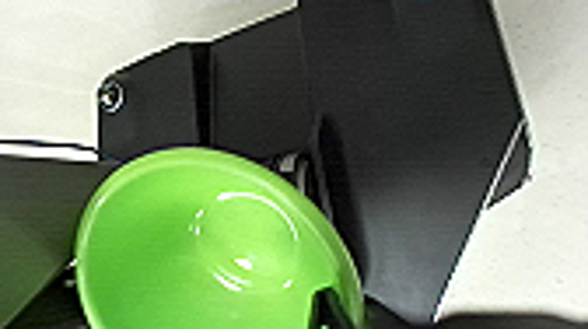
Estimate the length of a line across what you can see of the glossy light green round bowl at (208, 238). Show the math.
True size ≈ 12.4 cm
Edges: (78, 238), (337, 238)
Apparent size = 337 - 78 = 259 px
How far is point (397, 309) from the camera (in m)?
0.356
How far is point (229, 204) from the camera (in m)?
0.168
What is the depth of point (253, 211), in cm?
16.6
